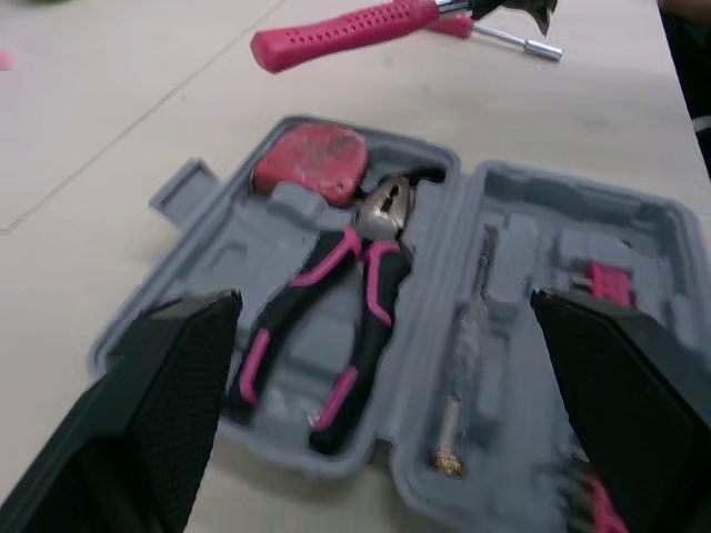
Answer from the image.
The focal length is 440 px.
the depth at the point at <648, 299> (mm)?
203
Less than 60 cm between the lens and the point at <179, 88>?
Yes
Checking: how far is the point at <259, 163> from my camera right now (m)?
0.263
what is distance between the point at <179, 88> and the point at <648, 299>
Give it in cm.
35.4
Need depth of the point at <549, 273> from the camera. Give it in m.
0.214
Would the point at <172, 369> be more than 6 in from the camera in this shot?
No
